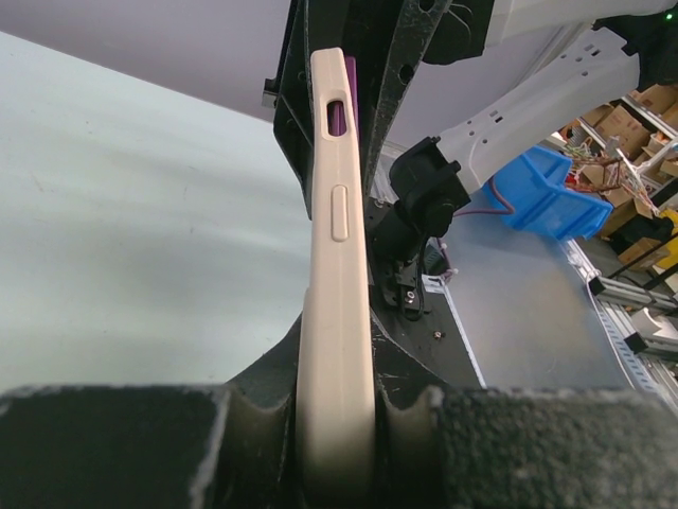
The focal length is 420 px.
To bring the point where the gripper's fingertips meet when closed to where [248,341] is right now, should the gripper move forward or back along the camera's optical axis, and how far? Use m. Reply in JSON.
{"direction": "forward", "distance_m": 0.217}

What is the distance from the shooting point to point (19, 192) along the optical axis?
1.185ft

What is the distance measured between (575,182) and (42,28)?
12.418ft

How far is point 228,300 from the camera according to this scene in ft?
1.269

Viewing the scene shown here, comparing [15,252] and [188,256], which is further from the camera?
[188,256]

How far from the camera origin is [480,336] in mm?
522

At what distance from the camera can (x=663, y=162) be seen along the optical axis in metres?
3.300

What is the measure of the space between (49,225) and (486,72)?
27.45 inches

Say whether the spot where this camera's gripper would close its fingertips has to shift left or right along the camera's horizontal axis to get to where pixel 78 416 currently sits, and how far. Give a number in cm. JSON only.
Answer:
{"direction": "left", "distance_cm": 2.0}

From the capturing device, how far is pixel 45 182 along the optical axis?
380 millimetres

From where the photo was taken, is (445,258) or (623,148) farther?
(623,148)

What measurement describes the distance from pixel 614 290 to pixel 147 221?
78.3cm

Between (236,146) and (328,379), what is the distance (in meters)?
0.543

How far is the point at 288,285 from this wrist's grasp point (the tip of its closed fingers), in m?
0.291

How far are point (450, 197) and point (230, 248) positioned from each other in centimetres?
24.1

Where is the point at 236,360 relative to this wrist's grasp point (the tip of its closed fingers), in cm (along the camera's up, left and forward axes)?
(-6.9, 8.8, 20.1)

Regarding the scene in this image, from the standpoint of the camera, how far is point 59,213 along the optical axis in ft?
1.199

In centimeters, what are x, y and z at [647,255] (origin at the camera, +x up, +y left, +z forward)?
(2.1, -230.2, 309.0)

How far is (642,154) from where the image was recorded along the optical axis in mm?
3396

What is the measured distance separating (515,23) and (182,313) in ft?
1.163

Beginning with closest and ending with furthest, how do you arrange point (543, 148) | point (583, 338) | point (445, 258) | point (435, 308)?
point (435, 308)
point (445, 258)
point (583, 338)
point (543, 148)

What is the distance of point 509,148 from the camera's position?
42.6 cm

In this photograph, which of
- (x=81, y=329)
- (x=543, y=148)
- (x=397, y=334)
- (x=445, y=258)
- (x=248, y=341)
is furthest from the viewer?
(x=543, y=148)

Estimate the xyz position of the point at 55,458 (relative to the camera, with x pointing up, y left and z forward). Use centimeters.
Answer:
(-1.5, 2.2, 3.1)

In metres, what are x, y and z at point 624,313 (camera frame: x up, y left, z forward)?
(-0.103, -0.523, 0.760)

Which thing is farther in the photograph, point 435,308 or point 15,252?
point 435,308

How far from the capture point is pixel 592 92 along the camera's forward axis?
0.394 m
